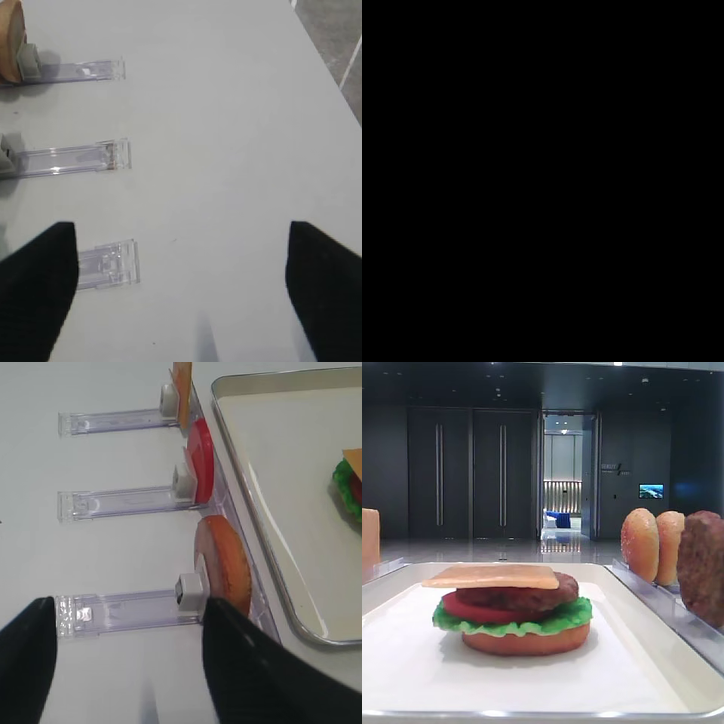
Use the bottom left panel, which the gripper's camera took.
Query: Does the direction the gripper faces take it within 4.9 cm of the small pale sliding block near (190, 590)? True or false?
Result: false
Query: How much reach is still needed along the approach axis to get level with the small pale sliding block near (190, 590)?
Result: about 15.1 cm
